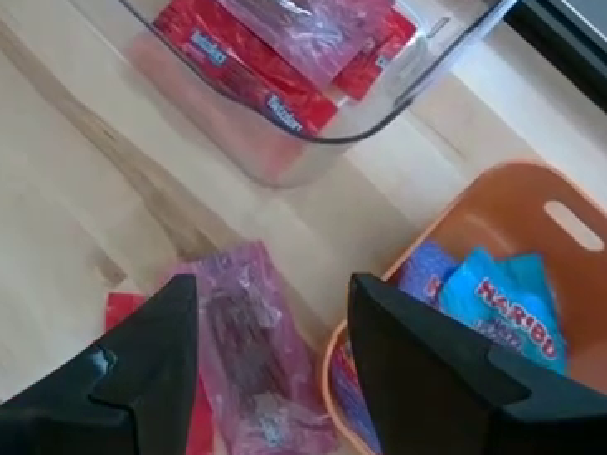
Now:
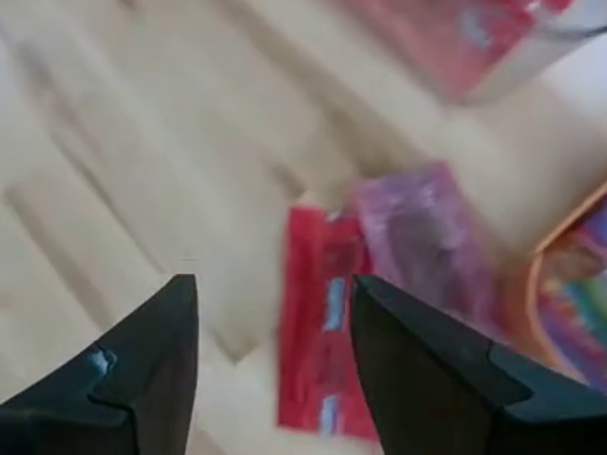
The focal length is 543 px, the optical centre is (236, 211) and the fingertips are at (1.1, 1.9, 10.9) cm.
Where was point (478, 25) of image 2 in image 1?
[286, 111]
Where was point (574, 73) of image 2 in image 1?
[371, 155]
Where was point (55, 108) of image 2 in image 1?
out of view
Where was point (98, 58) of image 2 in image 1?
out of view
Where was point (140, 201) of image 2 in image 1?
out of view
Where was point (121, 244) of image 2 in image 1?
out of view
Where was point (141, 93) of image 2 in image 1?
out of view
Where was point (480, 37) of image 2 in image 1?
[287, 123]
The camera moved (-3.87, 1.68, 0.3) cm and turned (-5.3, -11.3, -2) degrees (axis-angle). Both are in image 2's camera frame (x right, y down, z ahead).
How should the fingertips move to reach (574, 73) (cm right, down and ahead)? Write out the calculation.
Same point in image 1: (371, 155)
Lens distortion: small
Corrected for the turn = (371, 155) rotated by (5.3, 11.3, 2) degrees = (498, 105)
Parallax in x = 498 − 574 = -76 px
Pixels from centre = 498 − 236 = 262 px
Depth = (focal length × move right − pixels from centre × move ahead) / parallax = (543 × (-3.87) − 262 × 0.3) / (-76) = (-2101.41 − 78.6) / (-76) = -2180.01 / (-76) = 28.7 cm
Right of the camera ≈ 18.1 cm
Down from the camera ≈ -7.4 cm
From the fingertips = (right, down, depth) − fingertips = (18.1, -7.4, 28.7) − (1.1, 1.9, 10.9) = (17.0, -9.3, 17.8) cm
Would closing now pinch that exact spot? no
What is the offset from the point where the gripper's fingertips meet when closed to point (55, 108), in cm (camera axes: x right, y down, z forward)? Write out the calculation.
Same point in image 1: out of view, so can't triangulate
Depth ≈ 30.6 cm
Right of the camera = (x − centre x) × depth / focal length = (55 − 236) × 30.6 / 543 = -10.2 cm
Down from the camera = (y − centre y) × depth / focal length = (108 − 211) × 30.6 / 543 = -5.8 cm
From the fingertips = (right, down, depth) − fingertips = (-10.2, -5.8, 30.6) − (1.1, 1.9, 10.9) = (-11.3, -7.7, 19.7) cm
Would closing now pinch that exact spot? no
